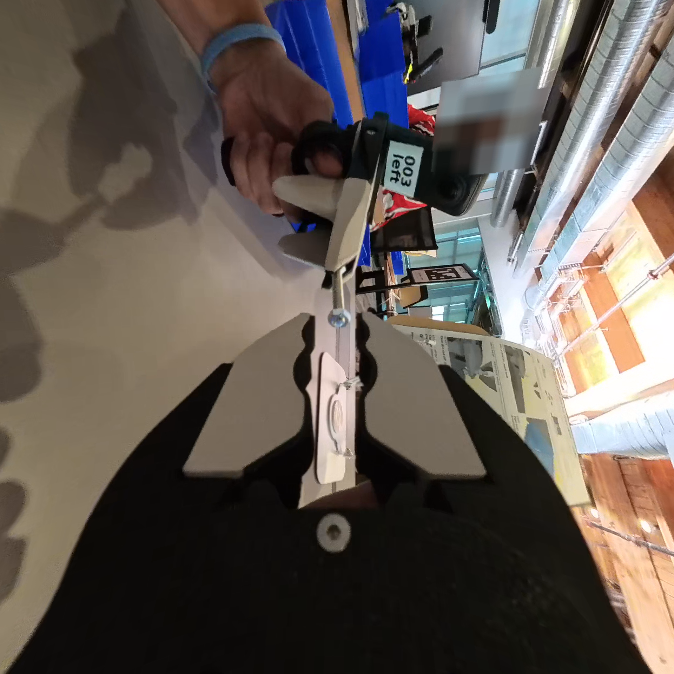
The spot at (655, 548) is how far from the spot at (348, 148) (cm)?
My estimate is 446.2cm.
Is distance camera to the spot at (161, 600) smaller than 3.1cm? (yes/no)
No.
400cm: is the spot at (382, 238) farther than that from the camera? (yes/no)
No.
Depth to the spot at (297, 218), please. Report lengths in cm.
Looks like 21.9cm.
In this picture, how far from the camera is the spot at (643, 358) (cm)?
Roughly 331.6cm from the viewpoint.
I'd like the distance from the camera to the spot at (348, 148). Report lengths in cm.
Estimated at 17.6cm.
